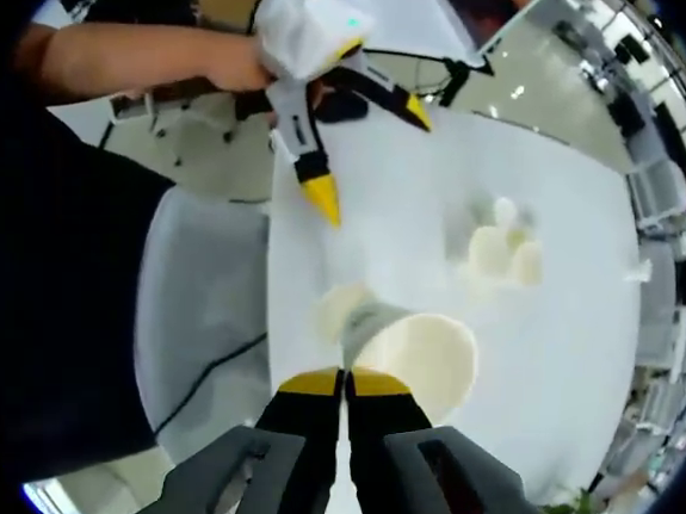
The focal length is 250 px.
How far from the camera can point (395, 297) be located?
36.6cm

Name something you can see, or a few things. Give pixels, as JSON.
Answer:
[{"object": "cup", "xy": [419, 354]}]

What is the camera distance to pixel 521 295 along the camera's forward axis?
14.82 inches

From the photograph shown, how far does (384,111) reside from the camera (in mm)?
411

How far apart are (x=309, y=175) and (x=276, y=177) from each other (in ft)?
0.733

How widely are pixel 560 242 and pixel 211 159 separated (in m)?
1.516

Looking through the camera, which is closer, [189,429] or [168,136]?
[189,429]

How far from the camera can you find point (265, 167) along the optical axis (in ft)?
3.902

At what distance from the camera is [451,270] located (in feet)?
1.233

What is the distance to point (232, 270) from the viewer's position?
34.3 cm

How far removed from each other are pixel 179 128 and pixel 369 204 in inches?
60.66

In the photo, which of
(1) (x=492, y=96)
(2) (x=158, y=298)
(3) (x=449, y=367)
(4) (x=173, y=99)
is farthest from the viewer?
(1) (x=492, y=96)

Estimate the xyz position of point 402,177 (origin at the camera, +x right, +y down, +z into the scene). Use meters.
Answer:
(0.098, -0.131, 0.393)

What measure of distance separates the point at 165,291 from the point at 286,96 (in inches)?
9.37

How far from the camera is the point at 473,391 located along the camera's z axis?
349mm

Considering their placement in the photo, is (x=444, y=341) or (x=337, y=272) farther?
(x=337, y=272)

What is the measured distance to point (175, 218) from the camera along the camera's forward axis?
0.232 m

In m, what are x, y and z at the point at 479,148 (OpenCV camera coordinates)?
(0.267, -0.213, 0.412)
